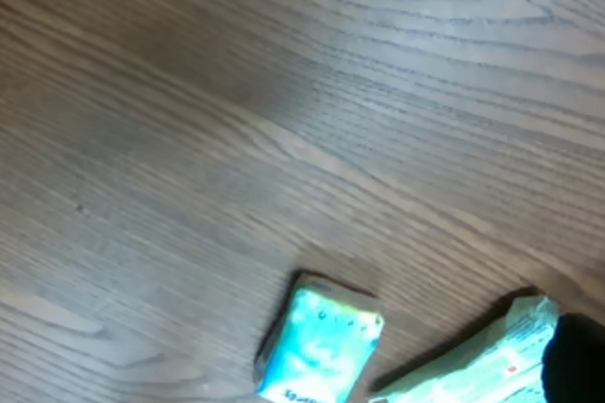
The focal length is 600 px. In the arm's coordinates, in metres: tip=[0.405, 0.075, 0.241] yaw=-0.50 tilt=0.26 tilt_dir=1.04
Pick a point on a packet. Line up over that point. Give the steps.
Packet: pixel (474, 385)
Going straight down, the gripper lands at: (253, 103)
Offset right in the image ≈ 0.128 m
Offset up in the image ≈ -0.160 m
Image right, in the arm's axes = (cos(yaw), sin(yaw)) = (cos(-0.50), sin(-0.50)) = (0.878, -0.479)
Image up, in the arm's axes = (-sin(yaw), cos(yaw)) = (0.479, 0.878)
Move = offset right × image right + offset up × image up = 0.128 × (0.878, -0.479) + (-0.160) × (0.479, 0.878) = (0.036, -0.202) m
New position = tip + move = (0.405, 0.075) + (0.036, -0.202) = (0.441, -0.127) m
Length of the move = √(0.036² + (-0.202)²) = 0.205 m
Lined up before moving (within 0.02 m)? 0.205 ≥ 0.02, so no
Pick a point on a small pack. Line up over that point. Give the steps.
Small pack: pixel (321, 348)
Going straight down, the gripper lands at: (253, 103)
Offset right in the image ≈ 0.039 m
Offset up in the image ≈ -0.136 m
Image right, in the arm's axes = (cos(yaw), sin(yaw)) = (cos(-0.50), sin(-0.50)) = (0.878, -0.479)
Image up, in the arm's axes = (-sin(yaw), cos(yaw)) = (0.479, 0.878)
Move = offset right × image right + offset up × image up = 0.039 × (0.878, -0.479) + (-0.136) × (0.479, 0.878) = (-0.031, -0.138) m
New position = tip + move = (0.405, 0.075) + (-0.031, -0.138) = (0.374, -0.063) m
Length of the move = √((-0.031)² + (-0.138)²) = 0.141 m
Lined up before moving (within 0.02 m)? 0.141 ≥ 0.02, so no
